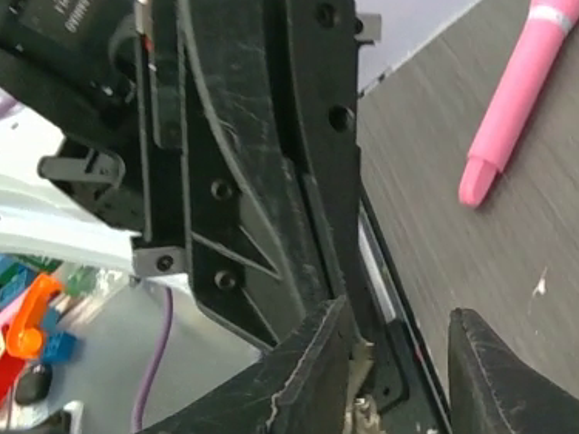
<question>Estimate depth: the spot at pixel (27,125).</question>
<answer>403mm.</answer>
<question>Estimate the camera's range to the spot at pixel (45,147).</question>
<answer>391mm.</answer>
<question>Find the distance between the spot at pixel (519,111) and the camera.</question>
<answer>519mm.</answer>
<question>what depth is the spot at pixel (81,70) at</question>
<answer>280mm.</answer>
<question>camera to the spot at pixel (334,320) distance pls</question>
<answer>131mm.</answer>
